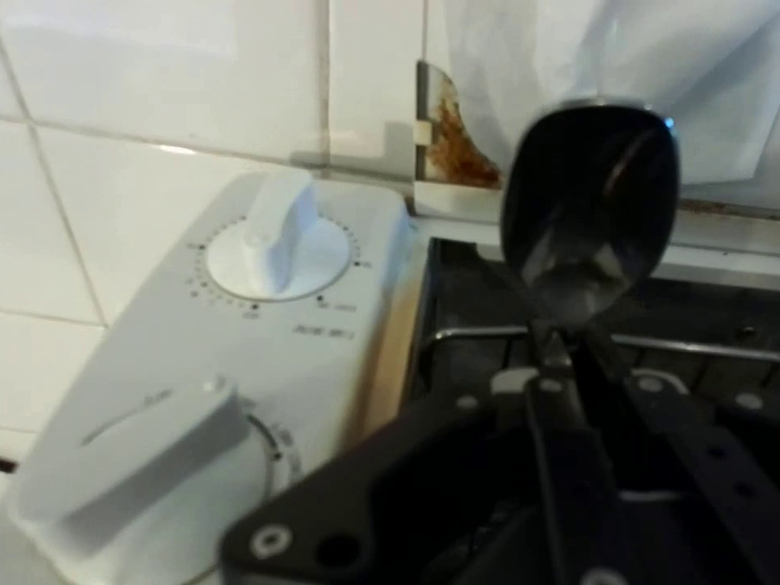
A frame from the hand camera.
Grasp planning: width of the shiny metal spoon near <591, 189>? 4.3 centimetres
